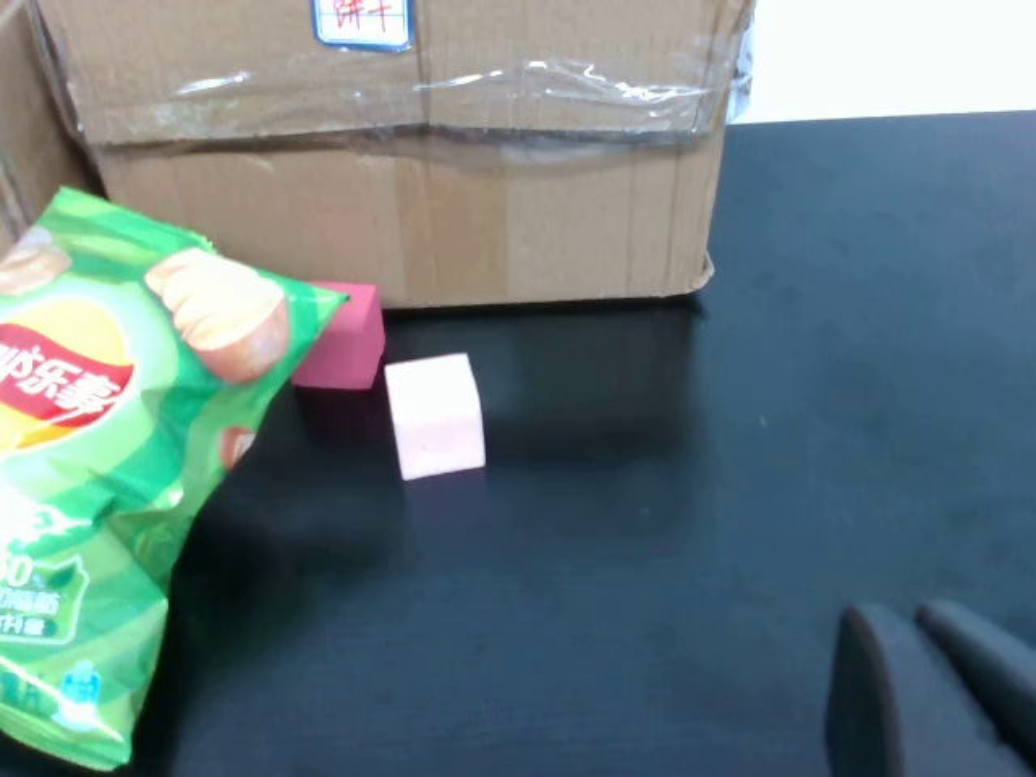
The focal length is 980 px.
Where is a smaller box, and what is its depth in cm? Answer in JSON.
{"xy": [433, 392], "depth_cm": 41.2}
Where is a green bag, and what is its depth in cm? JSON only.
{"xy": [149, 348], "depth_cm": 34.6}
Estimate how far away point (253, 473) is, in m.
0.429
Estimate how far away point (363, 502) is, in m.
0.415
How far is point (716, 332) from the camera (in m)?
0.497
